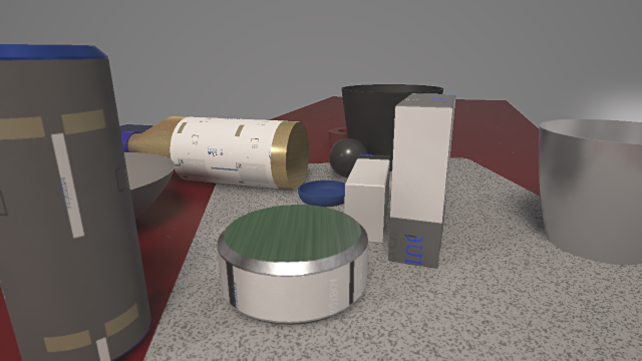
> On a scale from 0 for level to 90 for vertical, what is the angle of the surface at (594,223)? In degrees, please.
77
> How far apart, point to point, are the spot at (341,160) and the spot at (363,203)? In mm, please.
141
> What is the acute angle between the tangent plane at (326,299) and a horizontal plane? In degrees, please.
90
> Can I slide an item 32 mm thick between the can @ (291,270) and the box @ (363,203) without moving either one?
No
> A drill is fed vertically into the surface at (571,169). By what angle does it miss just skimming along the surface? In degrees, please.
8
